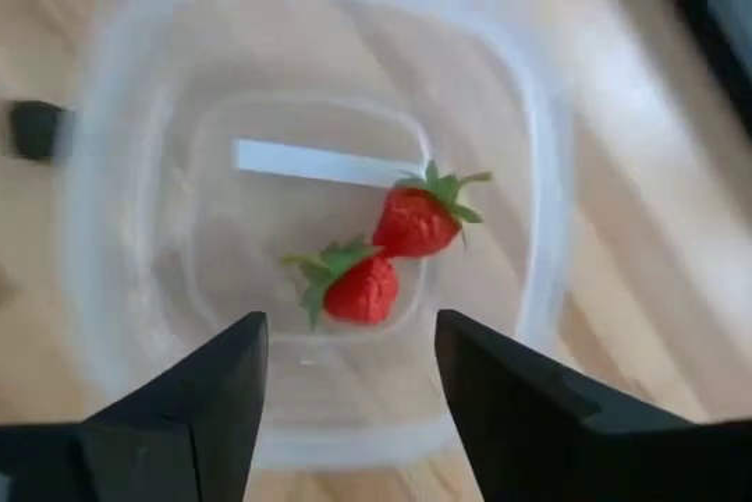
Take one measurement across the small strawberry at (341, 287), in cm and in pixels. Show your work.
True span ≈ 4.2 cm
Edges: (303, 299), (395, 271)
Apparent span = √((395 - 303)² + (299 - 271)²) = 96 px
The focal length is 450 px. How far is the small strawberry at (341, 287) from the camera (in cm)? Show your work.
Distance from the camera = focal length × true span / apparent span = 450 × 4.2 / 96 = 19.7 cm
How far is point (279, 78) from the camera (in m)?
0.196
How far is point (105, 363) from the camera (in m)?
0.188
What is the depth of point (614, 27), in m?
0.221
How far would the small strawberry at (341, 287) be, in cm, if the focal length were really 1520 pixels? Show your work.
Distance from the camera = focal length × true span / apparent span = 1520 × 4.2 / 96 = 66.5 cm
